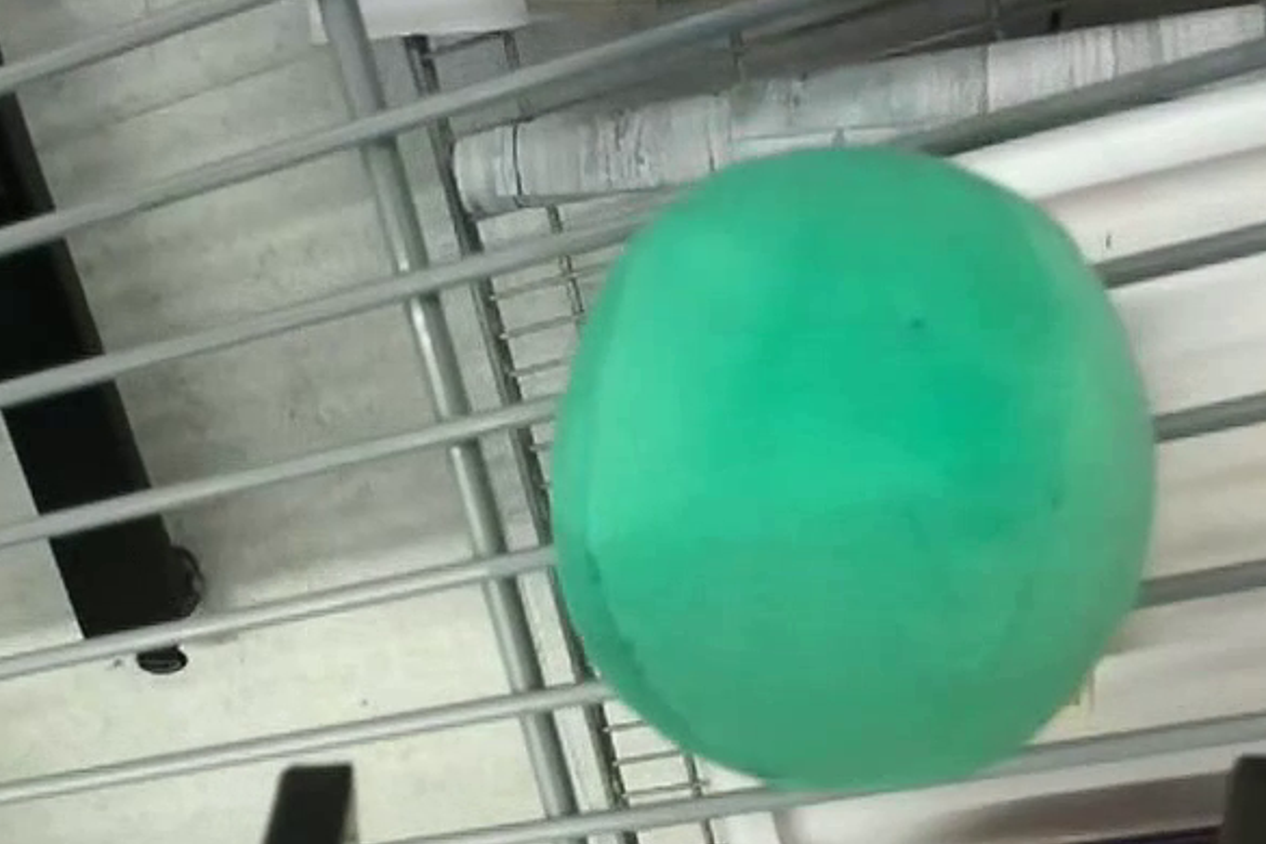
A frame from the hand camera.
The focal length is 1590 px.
the ball at (858,470) grasp width (centimeters)	6.2
the ball at (858,470) distance from viewpoint (centimeters)	15.4
